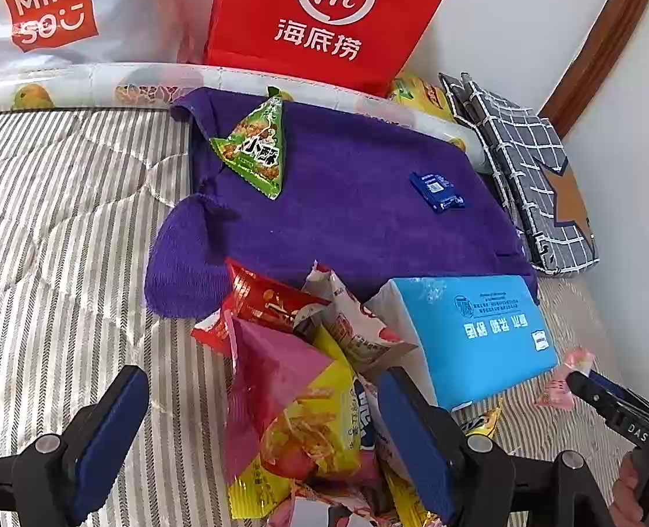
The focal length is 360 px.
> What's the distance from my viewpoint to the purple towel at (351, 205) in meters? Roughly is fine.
0.32 m
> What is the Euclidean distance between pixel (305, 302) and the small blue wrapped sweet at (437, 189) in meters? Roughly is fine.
0.26 m
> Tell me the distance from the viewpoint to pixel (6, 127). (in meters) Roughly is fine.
0.22 m
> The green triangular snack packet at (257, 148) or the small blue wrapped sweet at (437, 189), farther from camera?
The small blue wrapped sweet
